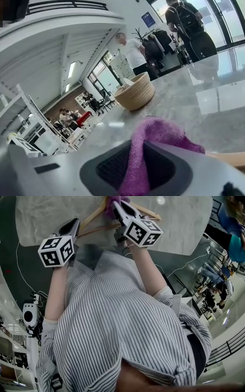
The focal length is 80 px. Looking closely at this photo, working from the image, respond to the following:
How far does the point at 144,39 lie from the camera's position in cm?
201.6

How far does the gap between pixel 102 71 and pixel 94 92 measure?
1.49m

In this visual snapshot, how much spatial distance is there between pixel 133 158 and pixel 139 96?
239 millimetres

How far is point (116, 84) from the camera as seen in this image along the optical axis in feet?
15.31

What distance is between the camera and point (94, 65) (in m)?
4.72

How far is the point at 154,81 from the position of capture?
1.649ft

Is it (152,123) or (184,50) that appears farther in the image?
(184,50)

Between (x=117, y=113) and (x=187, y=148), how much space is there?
373mm

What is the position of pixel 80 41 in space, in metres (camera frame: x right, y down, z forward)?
(-1.461, -1.862, 2.451)

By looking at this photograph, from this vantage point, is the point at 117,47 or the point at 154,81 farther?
the point at 117,47

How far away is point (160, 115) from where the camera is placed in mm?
212

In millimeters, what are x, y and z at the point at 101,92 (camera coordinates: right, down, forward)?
(-1345, -364, 5295)

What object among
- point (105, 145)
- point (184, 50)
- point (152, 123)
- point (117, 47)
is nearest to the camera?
point (152, 123)

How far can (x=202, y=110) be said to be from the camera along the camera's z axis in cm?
12.7

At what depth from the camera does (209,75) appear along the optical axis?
183 mm

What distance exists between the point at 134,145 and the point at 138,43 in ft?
6.09

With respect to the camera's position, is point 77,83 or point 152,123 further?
point 77,83

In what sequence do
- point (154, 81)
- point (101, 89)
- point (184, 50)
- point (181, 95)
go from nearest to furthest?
point (181, 95) < point (154, 81) < point (184, 50) < point (101, 89)

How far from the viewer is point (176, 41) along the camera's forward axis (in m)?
1.76

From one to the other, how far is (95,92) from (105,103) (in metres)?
1.68

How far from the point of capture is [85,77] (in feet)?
17.36

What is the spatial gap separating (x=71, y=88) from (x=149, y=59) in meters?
5.21

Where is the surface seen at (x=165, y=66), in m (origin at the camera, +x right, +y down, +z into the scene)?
(1.431, -1.088, 2.509)
